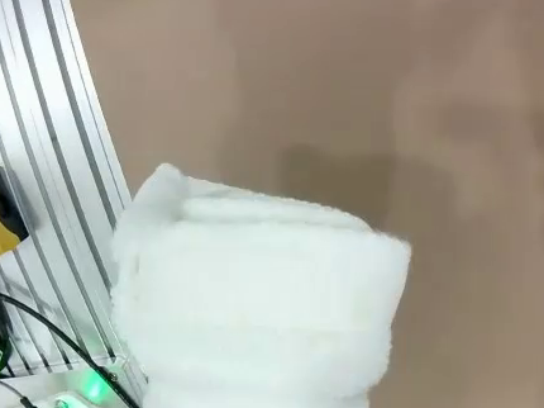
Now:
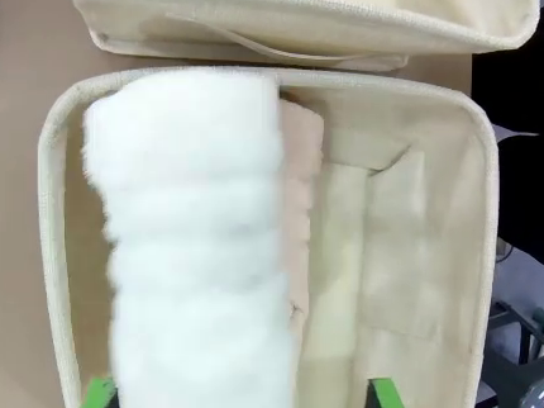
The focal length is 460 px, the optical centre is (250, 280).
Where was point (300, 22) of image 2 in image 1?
out of view
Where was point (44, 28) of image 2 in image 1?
out of view
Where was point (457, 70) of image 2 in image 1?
out of view
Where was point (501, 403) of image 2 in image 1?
out of view
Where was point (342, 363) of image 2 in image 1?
out of view
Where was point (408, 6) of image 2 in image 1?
out of view
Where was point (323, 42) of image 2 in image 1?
out of view
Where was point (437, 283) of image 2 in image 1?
out of view
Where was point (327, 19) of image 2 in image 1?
out of view
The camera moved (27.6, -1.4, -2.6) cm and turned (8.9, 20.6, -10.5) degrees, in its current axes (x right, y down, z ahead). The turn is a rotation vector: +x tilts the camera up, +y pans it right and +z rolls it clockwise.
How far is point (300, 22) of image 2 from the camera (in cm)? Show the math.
In image 1: out of view, so can't triangulate
Estimated depth ≈ 17.9 cm
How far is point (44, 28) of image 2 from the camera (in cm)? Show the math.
In image 1: out of view, so can't triangulate
Estimated depth ≈ 24.9 cm
